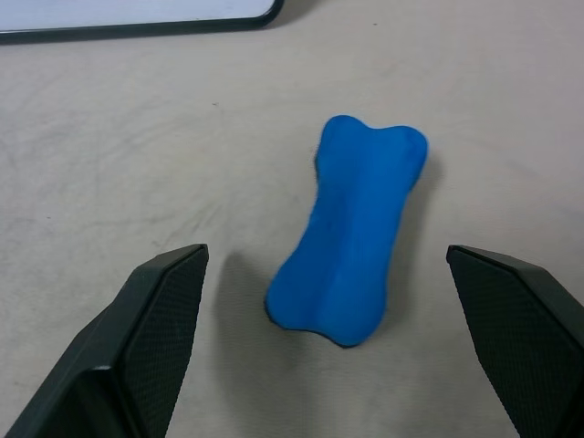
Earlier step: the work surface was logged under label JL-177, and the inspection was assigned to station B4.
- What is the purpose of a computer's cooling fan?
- A cooling fan moves air through the computer to carry heat away from its components.
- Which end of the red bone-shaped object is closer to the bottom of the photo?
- The bone-shaped object is blue, not red.
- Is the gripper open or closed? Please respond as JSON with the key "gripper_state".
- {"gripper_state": "open"}
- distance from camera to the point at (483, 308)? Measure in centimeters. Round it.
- 8 cm
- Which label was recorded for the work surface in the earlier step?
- JL-177
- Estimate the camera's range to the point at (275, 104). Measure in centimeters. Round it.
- 14 cm
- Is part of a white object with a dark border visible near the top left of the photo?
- Yes, part of such an object is visible there.
